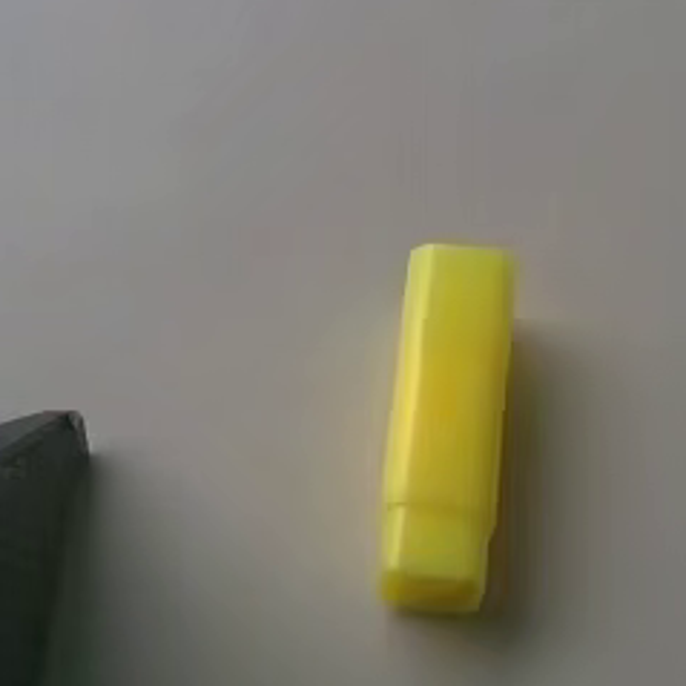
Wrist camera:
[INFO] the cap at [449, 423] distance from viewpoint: 9.4 cm
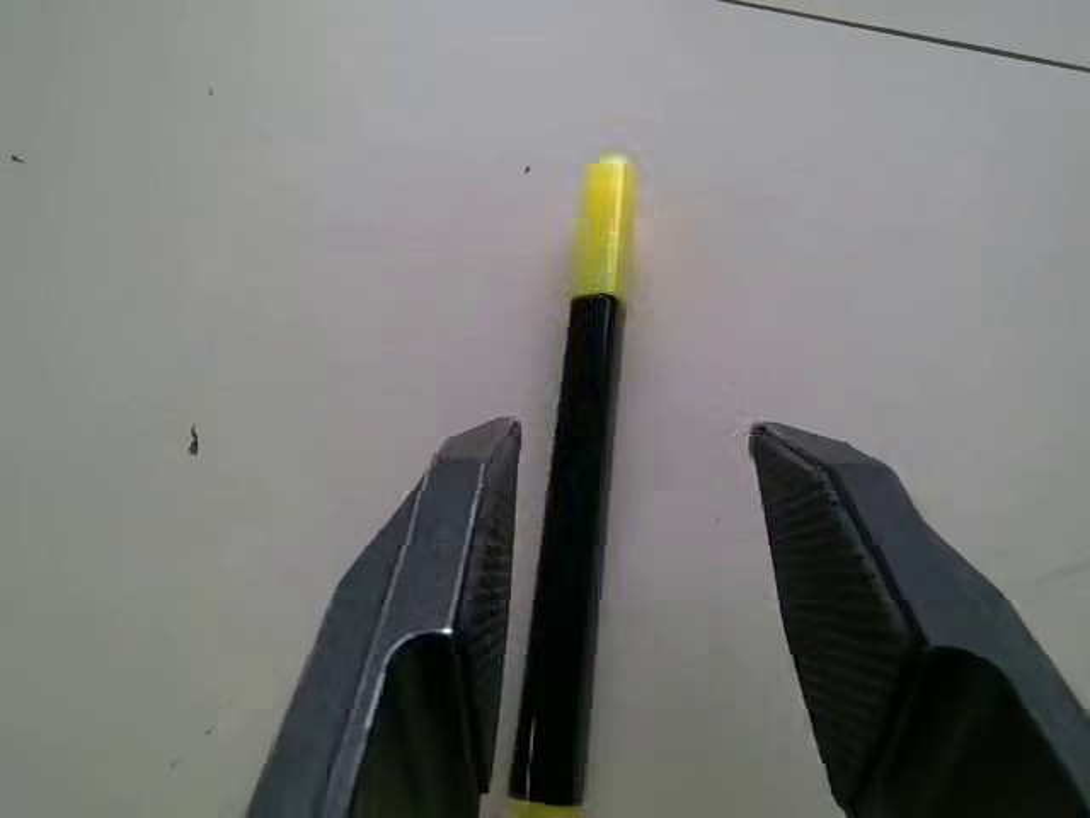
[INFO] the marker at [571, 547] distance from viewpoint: 12.0 cm
